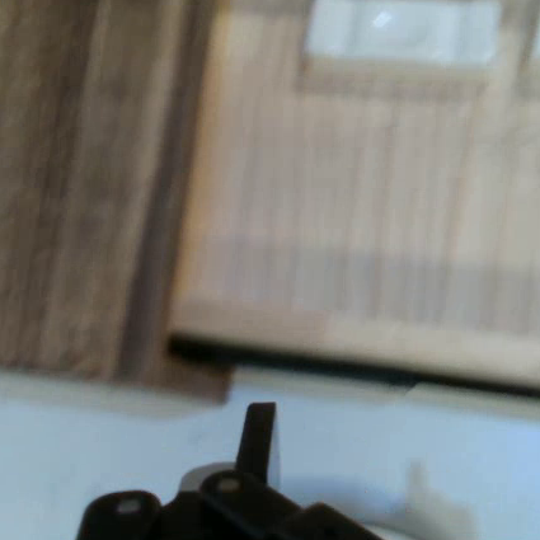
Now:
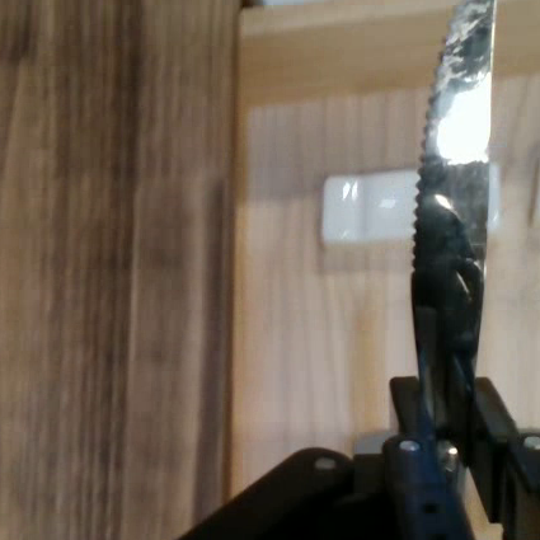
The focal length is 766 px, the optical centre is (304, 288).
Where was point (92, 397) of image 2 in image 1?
[41, 122]
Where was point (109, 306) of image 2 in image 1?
[76, 34]
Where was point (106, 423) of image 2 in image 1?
[53, 150]
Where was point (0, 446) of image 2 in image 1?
out of view
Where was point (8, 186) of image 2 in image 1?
out of view
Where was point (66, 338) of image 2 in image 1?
[23, 61]
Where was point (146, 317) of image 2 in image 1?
[115, 48]
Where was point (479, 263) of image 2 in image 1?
moved
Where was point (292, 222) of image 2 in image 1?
[278, 39]
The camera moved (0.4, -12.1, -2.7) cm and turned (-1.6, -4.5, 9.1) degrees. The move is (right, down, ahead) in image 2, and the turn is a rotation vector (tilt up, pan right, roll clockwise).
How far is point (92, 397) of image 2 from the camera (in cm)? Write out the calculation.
Same point in image 1: (41, 122)
Lens distortion: small
With the camera's turn undone = (41, 122) rotated by (1.6, 4.5, -9.1) degrees = (81, 142)
Parallax in y = 142 − 397 = -255 px
Pixels from centre = 142 − 288 = -146 px
Depth = (focal length × move down − pixels from centre × move ahead) ÷ parallax = (766 × (-12.1) − (-146) × (-2.7)) ÷ (-255) = (-9268.6 − 394.2) ÷ (-255) = -9662.8 ÷ (-255) = 37.9 cm
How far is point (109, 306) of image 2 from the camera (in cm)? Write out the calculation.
Same point in image 1: (76, 34)
Lens distortion: small
With the camera's turn undone = (76, 34) rotated by (1.6, 4.5, -9.1) degrees = (100, 50)
Parallax in y = 50 − 306 = -256 px
Pixels from centre = 50 − 288 = -238 px
Depth = (focal length × move down − pixels from centre × move ahead) ÷ parallax = (766 × (-12.1) − (-238) × (-2.7)) ÷ (-256) = (-9268.6 − 642.6) ÷ (-256) = -9911.2 ÷ (-256) = 38.7 cm
